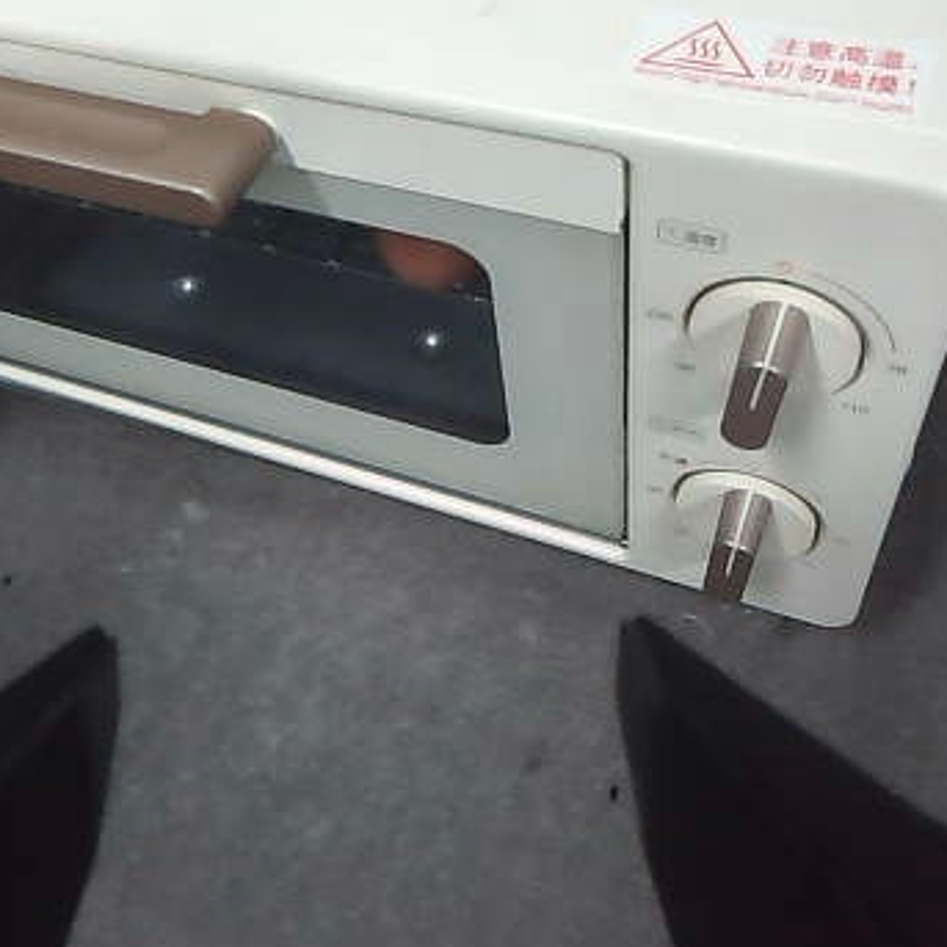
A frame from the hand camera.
**Question:** Need to know how long the red warning sticker located at <708, 51> is before moving on. (Unit: inches)
**Answer:** 2.1 in

**Question:** Give me the depth of the red warning sticker located at <708, 51>. (Unit: inches)
**Answer:** 9.5 in

